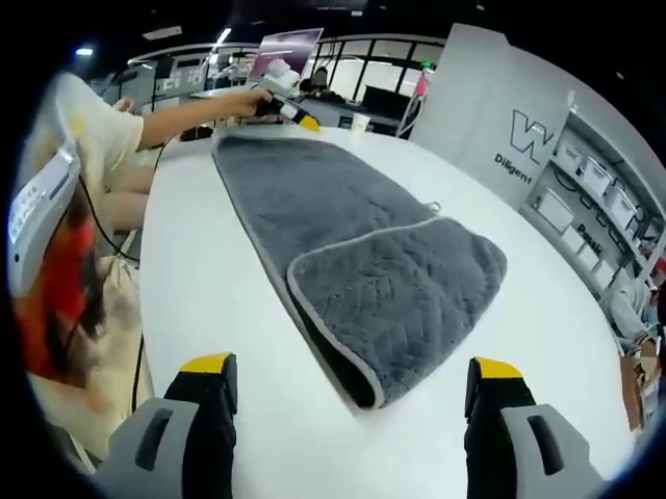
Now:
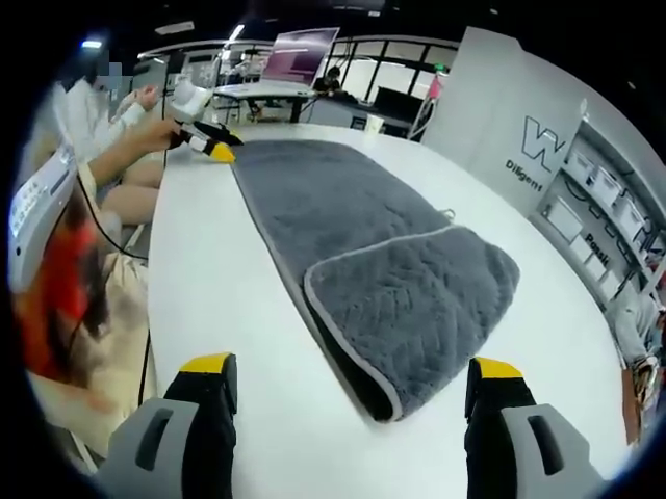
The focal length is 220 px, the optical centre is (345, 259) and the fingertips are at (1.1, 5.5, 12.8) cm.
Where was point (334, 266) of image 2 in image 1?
[315, 258]
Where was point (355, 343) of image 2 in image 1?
[336, 330]
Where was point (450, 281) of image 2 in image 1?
[433, 270]
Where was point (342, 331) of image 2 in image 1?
[324, 319]
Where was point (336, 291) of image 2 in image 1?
[318, 282]
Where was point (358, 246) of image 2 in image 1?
[340, 239]
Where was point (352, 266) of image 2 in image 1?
[333, 258]
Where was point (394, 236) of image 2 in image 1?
[377, 229]
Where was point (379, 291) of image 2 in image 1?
[360, 281]
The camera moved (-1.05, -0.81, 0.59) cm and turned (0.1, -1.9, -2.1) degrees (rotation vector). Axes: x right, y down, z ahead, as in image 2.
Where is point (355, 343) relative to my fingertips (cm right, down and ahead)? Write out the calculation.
In image 1: (336, 330)
Lens distortion: too large to triangulate
Depth by eye ≈ 15.1 cm
Right of the camera ≈ 0.7 cm
Down from the camera ≈ 6.1 cm
From the fingertips = (right, down, depth) - fingertips = (0.7, 6.1, 15.1) - (1.1, 5.5, 12.8) = (-0.4, 0.6, 2.3) cm
Between the fingers? no
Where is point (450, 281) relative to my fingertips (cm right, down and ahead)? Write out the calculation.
In image 1: (433, 270)
Lens distortion: small
Corrected for the turn = (433, 270) rotated by (-0.1, 1.9, 2.1) degrees = (441, 274)
Disparity in x = 441 - 450 = -9 px, too small to triangulate
Depth by eye ≈ 23.7 cm
Right of the camera ≈ 12.3 cm
Down from the camera ≈ 2.6 cm
From the fingertips = (right, down, depth) - fingertips = (12.3, 2.6, 23.7) - (1.1, 5.5, 12.8) = (11.2, -2.9, 10.9) cm
Between the fingers? no
